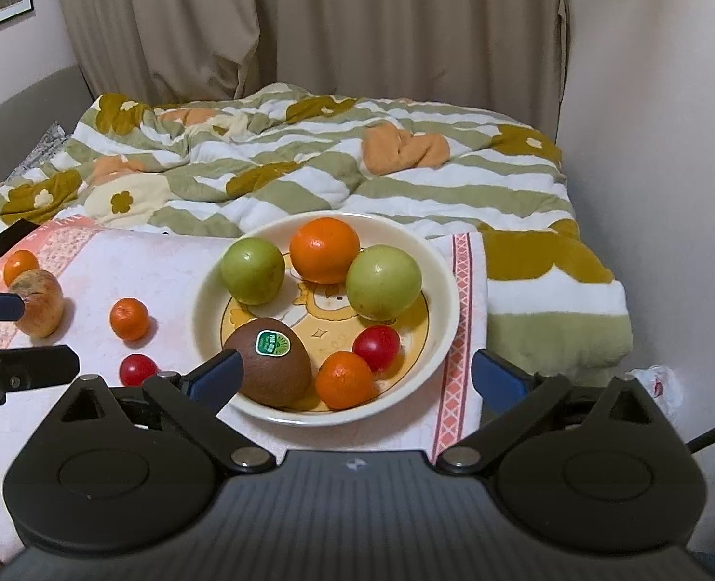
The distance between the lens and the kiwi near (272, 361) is 20.8 cm.
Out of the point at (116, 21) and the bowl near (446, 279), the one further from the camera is the point at (116, 21).
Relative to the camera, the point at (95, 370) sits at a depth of 25.0 cm.
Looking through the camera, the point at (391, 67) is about 116.0 cm away.
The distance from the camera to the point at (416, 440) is 21.2 cm.
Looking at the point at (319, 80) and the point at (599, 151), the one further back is the point at (319, 80).
